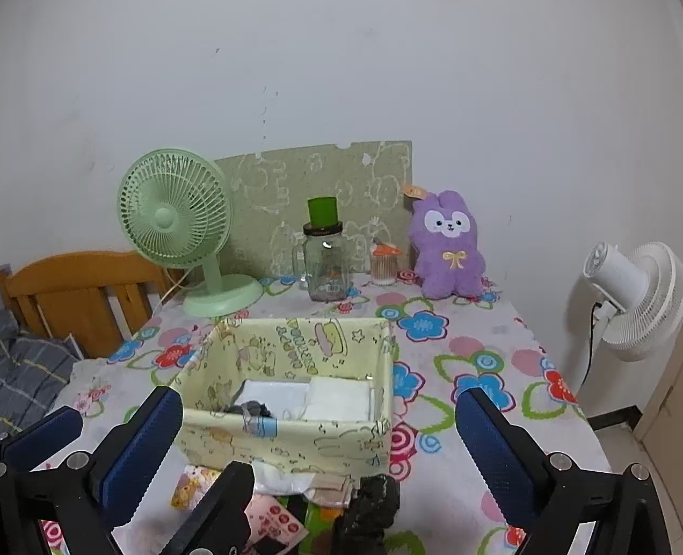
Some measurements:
Operator: How far is pixel (375, 444) from me, looking through this camera? Roughly is fine.
Robot: approximately 216 mm
Operator: Which has the larger distance to the camera, pixel (591, 413) or pixel (152, 279)?
Robot: pixel (591, 413)
Operator: Need depth of pixel (260, 244) from the camera. Roughly is fine.
Robot: approximately 720 mm
Operator: Report the point-to-point distance between pixel (572, 244) and pixel (496, 426). Roughly is fine.
Robot: approximately 800 mm
